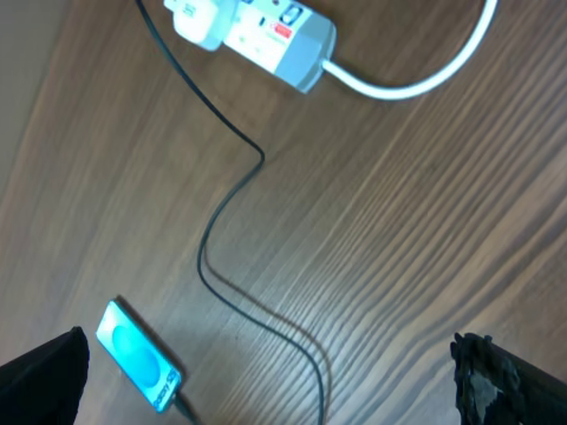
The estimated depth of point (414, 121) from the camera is 326 millimetres.
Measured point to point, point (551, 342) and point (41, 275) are 645 millimetres apart.
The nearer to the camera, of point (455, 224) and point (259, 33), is point (455, 224).
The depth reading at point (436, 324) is 321 millimetres.
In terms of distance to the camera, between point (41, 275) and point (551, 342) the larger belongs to point (41, 275).
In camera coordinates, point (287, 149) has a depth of 382 millimetres.
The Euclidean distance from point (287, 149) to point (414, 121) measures 121 millimetres.
